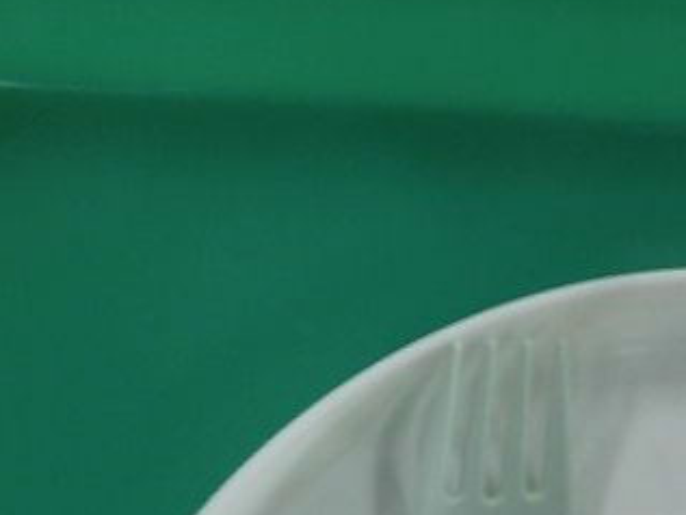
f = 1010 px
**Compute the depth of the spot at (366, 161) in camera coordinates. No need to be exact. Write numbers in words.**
six inches

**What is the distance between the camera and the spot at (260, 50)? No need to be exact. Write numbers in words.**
six inches

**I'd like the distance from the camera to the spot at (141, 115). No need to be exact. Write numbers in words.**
seven inches

